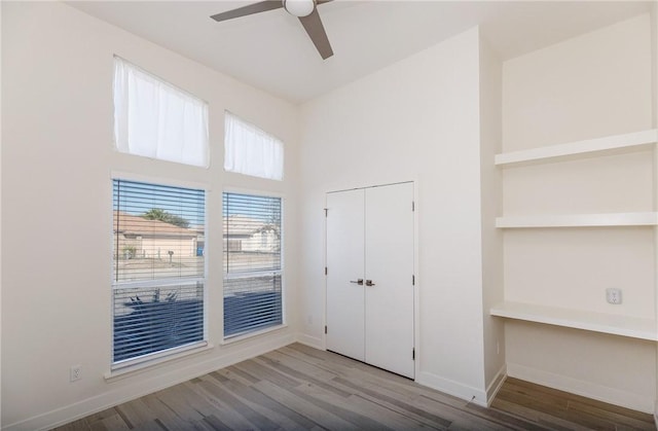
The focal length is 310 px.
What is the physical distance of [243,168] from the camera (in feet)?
12.9

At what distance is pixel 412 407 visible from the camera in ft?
8.93

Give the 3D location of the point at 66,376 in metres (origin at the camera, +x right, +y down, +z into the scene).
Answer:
(-2.16, 1.33, 2.52)

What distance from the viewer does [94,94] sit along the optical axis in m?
2.76

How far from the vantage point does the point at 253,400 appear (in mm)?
2873

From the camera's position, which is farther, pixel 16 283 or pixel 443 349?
pixel 443 349

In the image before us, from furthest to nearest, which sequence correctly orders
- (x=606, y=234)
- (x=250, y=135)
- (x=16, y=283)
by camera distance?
(x=250, y=135) > (x=606, y=234) > (x=16, y=283)

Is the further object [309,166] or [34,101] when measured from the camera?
[309,166]

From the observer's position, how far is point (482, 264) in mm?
2838

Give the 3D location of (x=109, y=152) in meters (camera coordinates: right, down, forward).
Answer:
(-2.03, -0.58, 2.83)

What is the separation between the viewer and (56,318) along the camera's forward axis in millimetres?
2488

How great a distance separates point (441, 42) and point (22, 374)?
466cm

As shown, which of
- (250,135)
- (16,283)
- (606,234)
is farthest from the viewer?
(250,135)

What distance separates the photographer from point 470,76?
296 centimetres

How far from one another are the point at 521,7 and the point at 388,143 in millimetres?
1650

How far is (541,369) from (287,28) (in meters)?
4.23

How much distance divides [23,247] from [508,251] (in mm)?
4431

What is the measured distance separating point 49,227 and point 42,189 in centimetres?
31

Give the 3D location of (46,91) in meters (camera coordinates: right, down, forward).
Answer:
(-2.31, -1.02, 2.51)

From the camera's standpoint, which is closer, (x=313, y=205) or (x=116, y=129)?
(x=116, y=129)

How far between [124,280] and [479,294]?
333 cm

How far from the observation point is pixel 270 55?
11.0ft

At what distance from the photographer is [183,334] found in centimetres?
331
